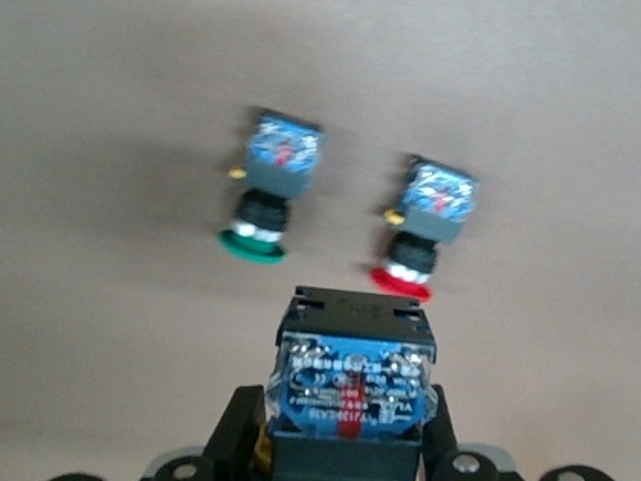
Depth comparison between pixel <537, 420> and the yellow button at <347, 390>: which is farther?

pixel <537, 420>

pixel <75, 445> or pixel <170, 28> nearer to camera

pixel <170, 28>

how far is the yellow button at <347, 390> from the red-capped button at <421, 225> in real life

197 mm

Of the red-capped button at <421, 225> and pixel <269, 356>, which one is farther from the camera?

pixel <269, 356>

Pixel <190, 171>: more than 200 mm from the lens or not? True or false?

true

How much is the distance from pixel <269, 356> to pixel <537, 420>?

190 mm

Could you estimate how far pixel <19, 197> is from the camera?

344 mm

